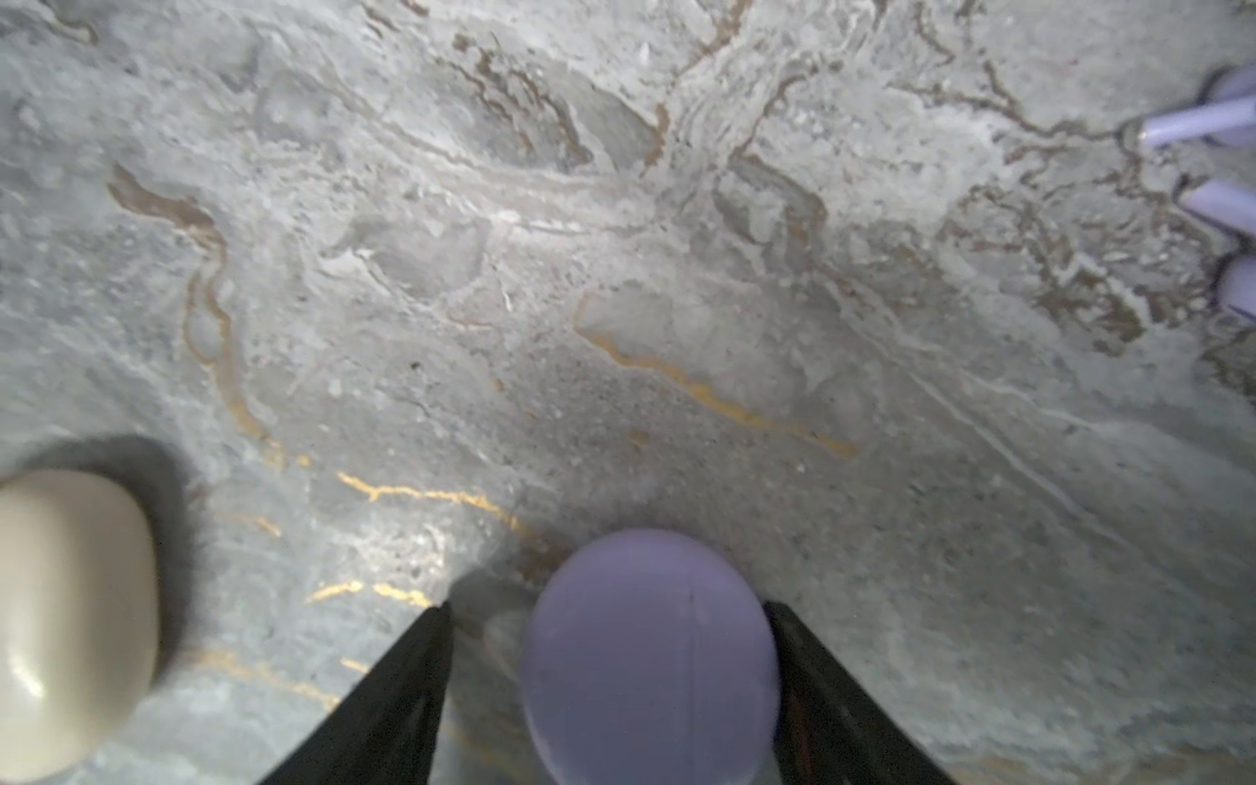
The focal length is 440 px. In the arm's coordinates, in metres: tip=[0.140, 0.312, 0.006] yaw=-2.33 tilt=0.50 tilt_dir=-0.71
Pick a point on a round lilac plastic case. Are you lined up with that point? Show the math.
Round lilac plastic case: at (649, 653)
Going straight down, the gripper lands at: (600, 631)
Error right in the image ~ 0.009 m
Error up in the image ~ 0.005 m (measured in the arm's xy plane; from this camera angle, the point appears below the landing spot)
Image right, in the arm's axes = (cos(yaw), sin(yaw)) = (cos(-2.33), sin(-2.33)) = (-0.688, -0.725)
Image up, in the arm's axes = (-sin(yaw), cos(yaw)) = (0.725, -0.688)
Move = error right * image right + error up * image up = 0.009 * (-0.688, -0.725) + 0.005 * (0.725, -0.688) = (-0.003, -0.010) m
Target = tip + move = (0.140, 0.312) + (-0.003, -0.010) = (0.137, 0.302) m
Distance to move = sqrt((-0.003)**2 + (-0.010)**2) = 0.010 m
Lined up (within 0.02 m)? 0.010 < 0.02, so yes
